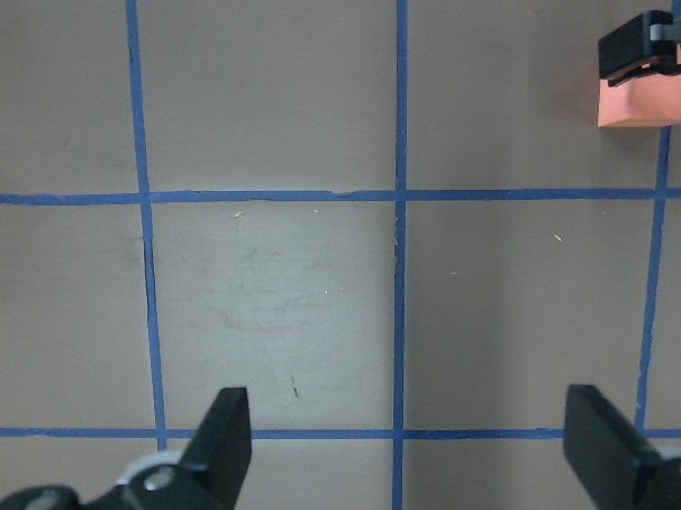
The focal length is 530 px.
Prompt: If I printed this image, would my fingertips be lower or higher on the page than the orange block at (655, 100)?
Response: Lower.

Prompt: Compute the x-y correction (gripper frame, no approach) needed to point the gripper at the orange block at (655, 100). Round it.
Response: 0.21 metres right, 0.12 metres up.

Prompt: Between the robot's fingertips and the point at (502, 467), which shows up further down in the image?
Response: The point at (502, 467).

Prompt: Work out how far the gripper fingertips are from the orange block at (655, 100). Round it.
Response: 0.38 metres.

